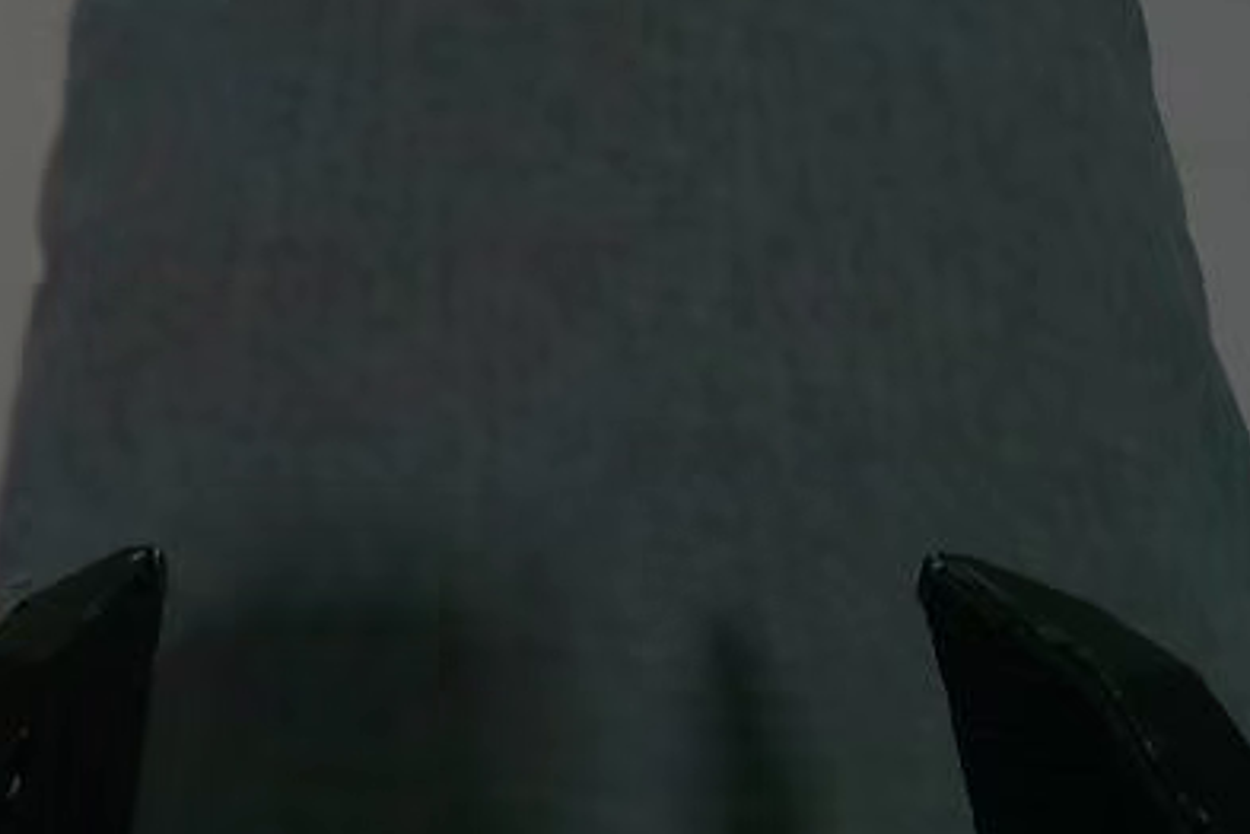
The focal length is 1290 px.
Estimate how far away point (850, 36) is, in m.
0.232
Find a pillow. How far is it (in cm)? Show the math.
Position in the image: (599, 278)
Edges: (11, 436), (1248, 436)
Size in pixels = 1248 - 11 = 1237 px
Real size: about 21.3 cm
Depth = focal length * real size / size in pixels = 1290 * 21.3 / 1237 = 22.2 cm
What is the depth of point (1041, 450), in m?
0.205
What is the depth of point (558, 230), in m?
0.207
